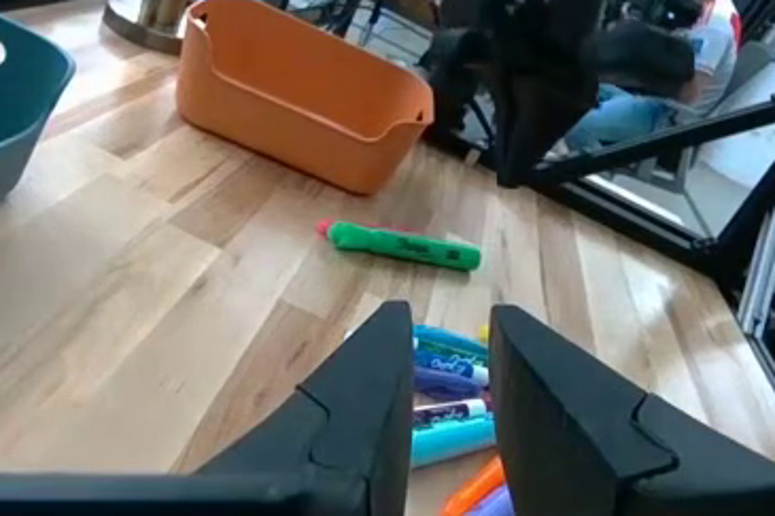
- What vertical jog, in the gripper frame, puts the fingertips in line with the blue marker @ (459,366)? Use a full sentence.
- The TCP, moving up or down in the tool frame to center on the blue marker @ (459,366), needs to go 16.3 centimetres down.
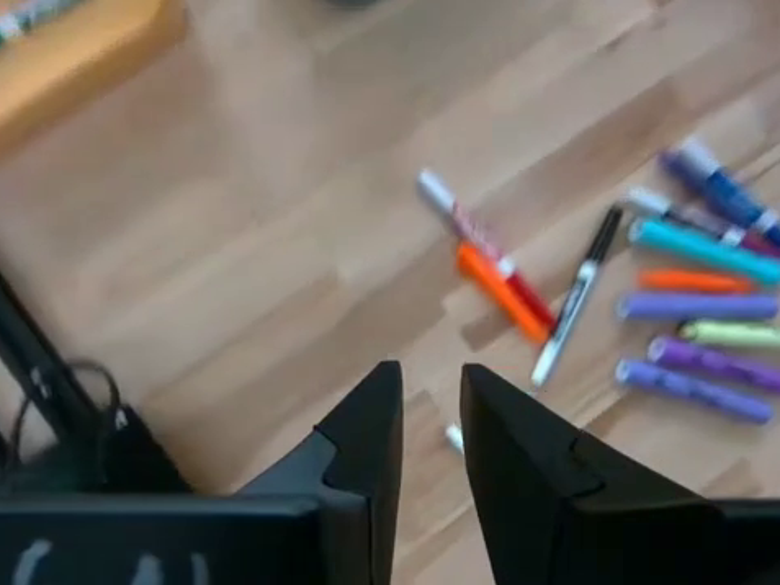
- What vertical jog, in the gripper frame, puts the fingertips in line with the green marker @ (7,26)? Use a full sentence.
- The TCP, moving up or down in the tool frame to center on the green marker @ (7,26), needs to go 10.1 centimetres up.
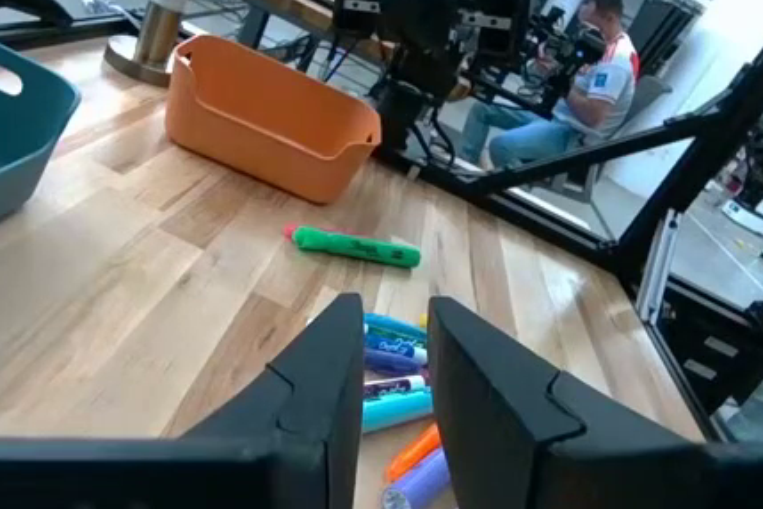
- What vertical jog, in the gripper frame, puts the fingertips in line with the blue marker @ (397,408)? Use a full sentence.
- The TCP, moving up or down in the tool frame to center on the blue marker @ (397,408), needs to go 16.5 centimetres down.
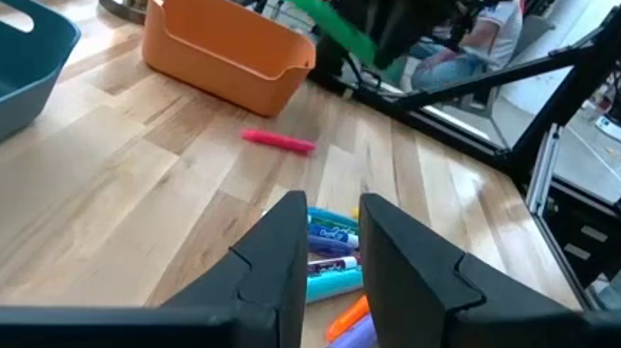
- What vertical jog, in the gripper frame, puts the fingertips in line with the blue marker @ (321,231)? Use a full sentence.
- The TCP, moving up or down in the tool frame to center on the blue marker @ (321,231), needs to go 15.6 centimetres down.
